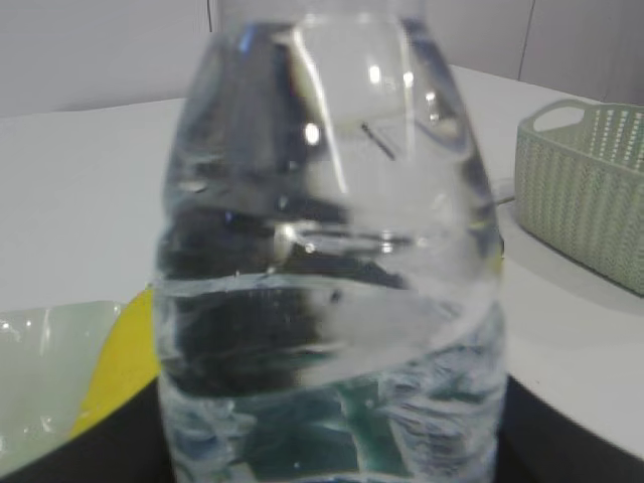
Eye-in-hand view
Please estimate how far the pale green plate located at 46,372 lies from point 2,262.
19.9 cm

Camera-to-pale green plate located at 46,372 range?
25.7 cm

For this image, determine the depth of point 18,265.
40.3 cm

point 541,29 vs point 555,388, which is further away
point 541,29

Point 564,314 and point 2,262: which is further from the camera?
point 2,262

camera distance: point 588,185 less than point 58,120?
yes

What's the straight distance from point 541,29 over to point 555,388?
116.4 cm

